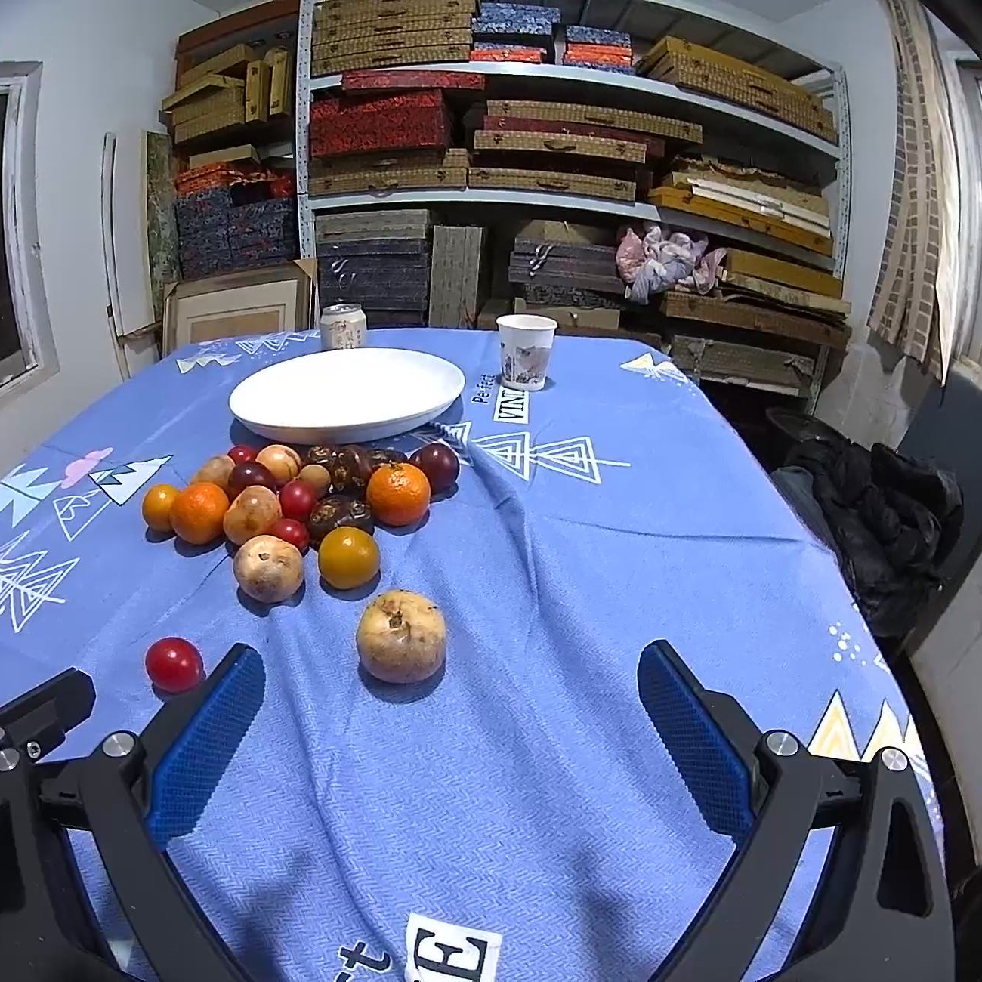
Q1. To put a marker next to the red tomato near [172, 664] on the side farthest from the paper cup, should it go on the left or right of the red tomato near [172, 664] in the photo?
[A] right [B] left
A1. [B] left

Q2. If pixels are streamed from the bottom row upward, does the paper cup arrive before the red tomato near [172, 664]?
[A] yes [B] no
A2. [B] no

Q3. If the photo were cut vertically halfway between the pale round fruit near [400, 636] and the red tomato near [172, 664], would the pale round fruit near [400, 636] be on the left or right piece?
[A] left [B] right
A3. [B] right

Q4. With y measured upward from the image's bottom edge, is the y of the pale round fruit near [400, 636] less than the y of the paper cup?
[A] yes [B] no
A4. [A] yes

